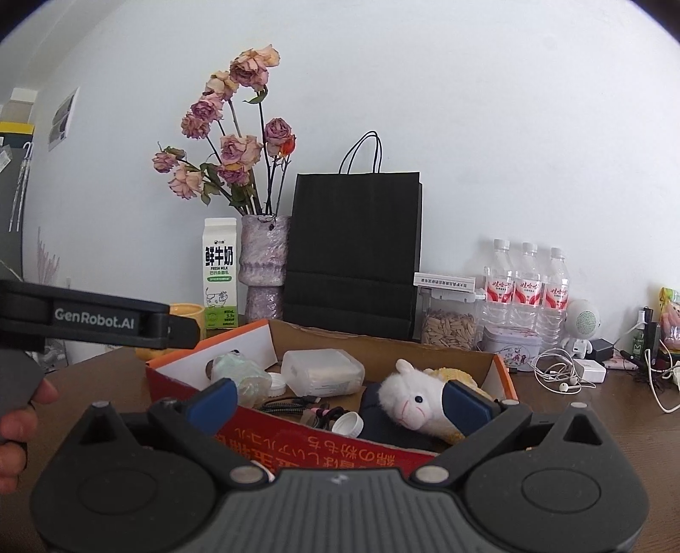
Nearer to camera: the spot at (193, 65), or the spot at (422, 83)?

the spot at (422, 83)

Depth to the spot at (220, 220), please.

Approximately 0.625m.

For this image, determine the depth of the spot at (311, 290).

It's 0.616m away.

Compute the depth of the spot at (211, 286) in camera coordinates.

That's 0.613m.

